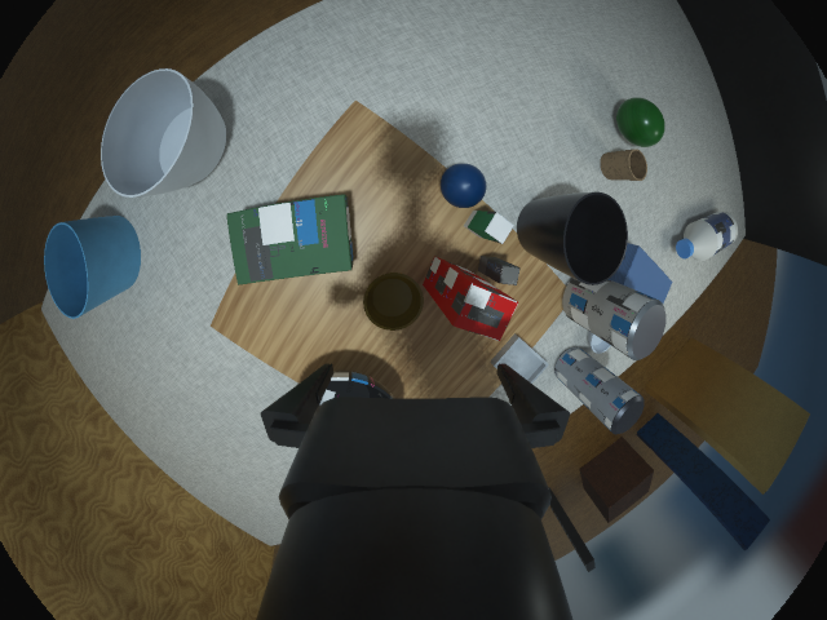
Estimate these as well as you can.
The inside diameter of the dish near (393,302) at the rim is 0.05 m.
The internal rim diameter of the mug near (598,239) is 0.08 m.
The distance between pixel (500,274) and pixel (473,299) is 0.07 m.
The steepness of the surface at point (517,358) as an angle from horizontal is 1 deg.
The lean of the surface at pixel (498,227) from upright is 89 deg.
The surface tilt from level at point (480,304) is 0 deg.
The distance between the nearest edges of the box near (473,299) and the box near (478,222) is 0.04 m.
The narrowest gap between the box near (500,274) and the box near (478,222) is 0.02 m.
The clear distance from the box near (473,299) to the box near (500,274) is 0.01 m.
